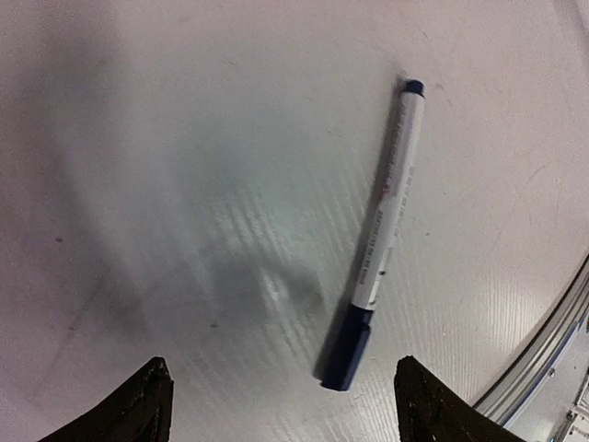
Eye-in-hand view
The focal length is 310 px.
### Say whether the arm needs to shift left or right to align with the dark blue marker cap @ <352, 338>. Format: JSON
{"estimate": "right"}

### What is the projected distance from the fingertips to the dark blue marker cap @ <352, 338> along the approach direction (centimeters)? Format: JSON
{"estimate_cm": 2.8}

